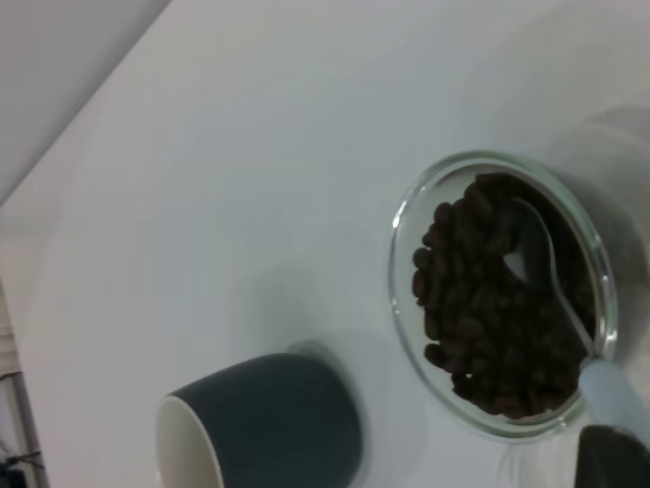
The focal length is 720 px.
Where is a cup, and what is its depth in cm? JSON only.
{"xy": [258, 444], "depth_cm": 35.1}
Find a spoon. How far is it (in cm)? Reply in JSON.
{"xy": [529, 261], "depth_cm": 21.4}
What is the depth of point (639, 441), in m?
0.117
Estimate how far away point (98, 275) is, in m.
0.640
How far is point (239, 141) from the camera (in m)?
0.438
